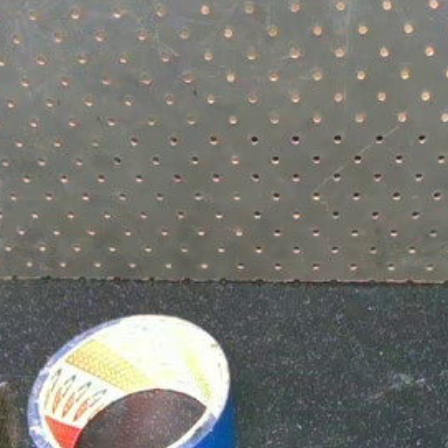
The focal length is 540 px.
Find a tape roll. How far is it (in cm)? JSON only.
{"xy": [129, 399], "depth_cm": 29.5}
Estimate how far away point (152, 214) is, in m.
0.365
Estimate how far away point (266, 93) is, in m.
0.324
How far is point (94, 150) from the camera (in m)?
0.349
